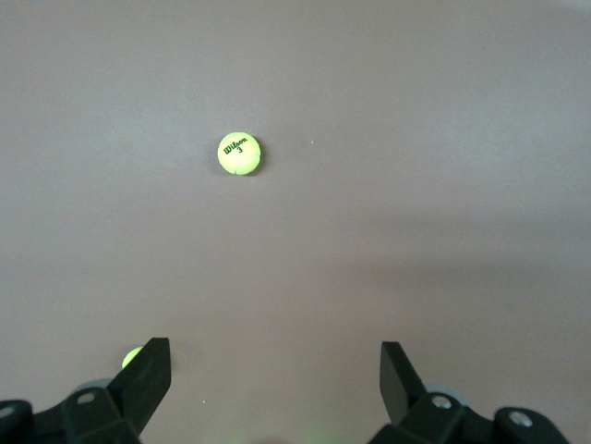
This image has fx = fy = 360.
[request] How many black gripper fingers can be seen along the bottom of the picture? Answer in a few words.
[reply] Two gripper fingers
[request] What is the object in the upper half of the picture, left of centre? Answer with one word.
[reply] Ball
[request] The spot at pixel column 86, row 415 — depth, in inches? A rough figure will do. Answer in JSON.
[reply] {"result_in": 4}
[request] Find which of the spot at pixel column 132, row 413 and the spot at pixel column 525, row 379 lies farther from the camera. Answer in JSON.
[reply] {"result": "spot at pixel column 525, row 379"}
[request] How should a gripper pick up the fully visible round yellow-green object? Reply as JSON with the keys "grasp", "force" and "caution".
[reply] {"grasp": "close the fingers on opposite sides, around its middle", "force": "gentle to moderate", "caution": "it can roll away if nudged"}
